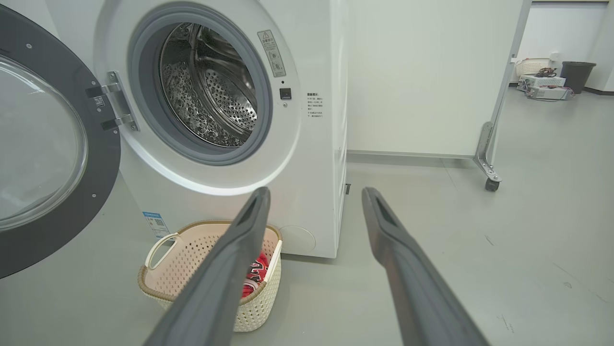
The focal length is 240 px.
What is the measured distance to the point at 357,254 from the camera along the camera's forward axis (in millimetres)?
624

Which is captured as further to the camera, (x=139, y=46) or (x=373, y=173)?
(x=373, y=173)

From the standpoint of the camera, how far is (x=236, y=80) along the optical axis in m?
0.75

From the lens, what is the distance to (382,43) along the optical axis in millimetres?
787

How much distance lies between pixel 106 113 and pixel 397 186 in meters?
0.88

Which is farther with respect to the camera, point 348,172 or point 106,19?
point 348,172

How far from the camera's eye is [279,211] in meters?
0.53

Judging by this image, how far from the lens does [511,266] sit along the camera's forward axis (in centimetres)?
55.7

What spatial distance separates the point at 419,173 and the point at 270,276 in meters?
0.79

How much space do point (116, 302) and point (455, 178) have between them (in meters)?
1.14

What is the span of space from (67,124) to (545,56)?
3.31 metres

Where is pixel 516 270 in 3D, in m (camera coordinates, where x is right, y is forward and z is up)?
(0.509, 0.547, -0.239)

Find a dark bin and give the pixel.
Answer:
[577,74]

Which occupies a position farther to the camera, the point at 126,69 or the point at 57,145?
the point at 126,69

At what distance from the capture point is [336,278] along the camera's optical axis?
0.56m

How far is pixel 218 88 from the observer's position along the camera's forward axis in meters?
0.79

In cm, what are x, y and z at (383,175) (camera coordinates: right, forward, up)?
(32.1, 97.0, -1.8)

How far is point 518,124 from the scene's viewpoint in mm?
1380

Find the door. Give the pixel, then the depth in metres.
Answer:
[43, 144], 0.352 metres
